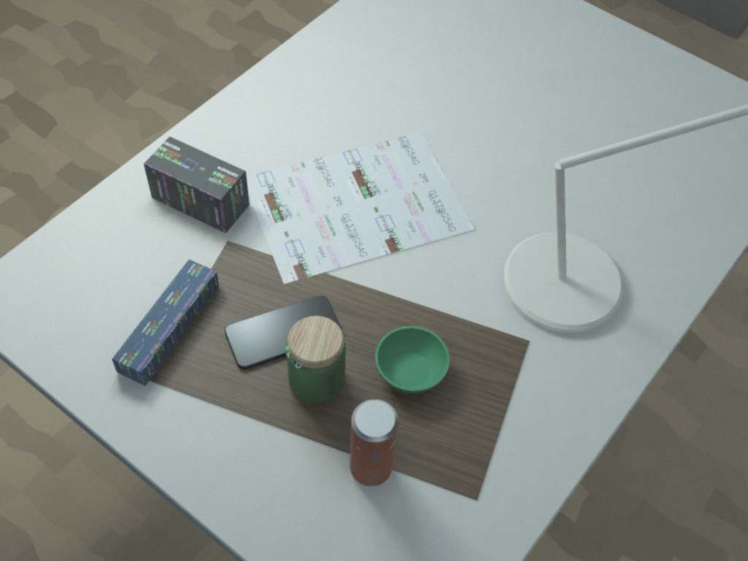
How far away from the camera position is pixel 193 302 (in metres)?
1.255

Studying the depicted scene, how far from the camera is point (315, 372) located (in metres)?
1.140

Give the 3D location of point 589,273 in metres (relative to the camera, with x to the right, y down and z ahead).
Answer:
(0.306, -0.010, 1.329)

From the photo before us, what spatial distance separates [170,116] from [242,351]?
1248 mm

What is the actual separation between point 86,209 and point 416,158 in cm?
50.6

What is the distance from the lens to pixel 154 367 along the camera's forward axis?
1219 millimetres

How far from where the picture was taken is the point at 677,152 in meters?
1.496

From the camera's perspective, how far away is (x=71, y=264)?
1.326 meters

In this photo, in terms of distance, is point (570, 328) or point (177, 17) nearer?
point (570, 328)

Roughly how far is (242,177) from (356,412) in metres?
0.440

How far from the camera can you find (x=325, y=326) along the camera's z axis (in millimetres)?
1156

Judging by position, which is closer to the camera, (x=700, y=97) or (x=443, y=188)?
(x=443, y=188)

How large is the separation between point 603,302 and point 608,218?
169 mm

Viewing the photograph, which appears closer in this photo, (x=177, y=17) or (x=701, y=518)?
(x=701, y=518)

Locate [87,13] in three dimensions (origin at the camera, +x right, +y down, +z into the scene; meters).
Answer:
(-0.780, -0.726, 2.547)

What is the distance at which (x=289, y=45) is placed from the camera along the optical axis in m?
1.607

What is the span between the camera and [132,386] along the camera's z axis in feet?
3.999

